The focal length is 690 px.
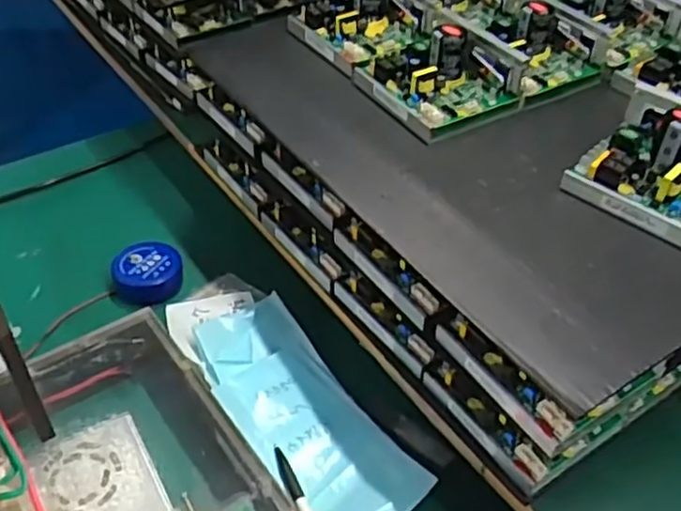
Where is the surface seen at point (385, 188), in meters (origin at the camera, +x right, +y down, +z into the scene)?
(0.033, -0.049, 0.505)

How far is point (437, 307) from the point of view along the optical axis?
0.476 metres

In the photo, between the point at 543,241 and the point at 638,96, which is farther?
the point at 638,96

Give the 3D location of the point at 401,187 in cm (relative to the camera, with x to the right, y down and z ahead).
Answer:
(4.4, -5.0, 50.7)

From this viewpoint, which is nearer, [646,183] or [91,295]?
[646,183]

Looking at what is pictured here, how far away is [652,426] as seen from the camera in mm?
512

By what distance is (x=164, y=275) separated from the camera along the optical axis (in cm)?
67.6

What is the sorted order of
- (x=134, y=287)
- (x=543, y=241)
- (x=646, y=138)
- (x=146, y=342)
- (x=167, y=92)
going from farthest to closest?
1. (x=167, y=92)
2. (x=134, y=287)
3. (x=146, y=342)
4. (x=646, y=138)
5. (x=543, y=241)

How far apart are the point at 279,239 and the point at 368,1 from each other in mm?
232

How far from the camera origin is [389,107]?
564 millimetres

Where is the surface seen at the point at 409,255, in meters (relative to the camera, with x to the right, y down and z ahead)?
(0.046, 0.000, 0.461)

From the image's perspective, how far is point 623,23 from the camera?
0.650m

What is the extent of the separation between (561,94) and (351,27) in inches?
7.70

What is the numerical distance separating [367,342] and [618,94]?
30.1cm

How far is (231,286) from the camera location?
26.78 inches

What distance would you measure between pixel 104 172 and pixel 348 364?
39.8 cm

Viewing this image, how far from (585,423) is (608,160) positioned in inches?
7.27

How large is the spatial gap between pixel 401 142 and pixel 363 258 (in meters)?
0.100

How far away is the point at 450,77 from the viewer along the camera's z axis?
58.0cm

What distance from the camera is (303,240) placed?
61.1 centimetres

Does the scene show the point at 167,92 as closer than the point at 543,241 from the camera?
No

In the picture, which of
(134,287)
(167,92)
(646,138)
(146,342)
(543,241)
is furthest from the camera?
(167,92)

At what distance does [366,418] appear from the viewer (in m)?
0.580
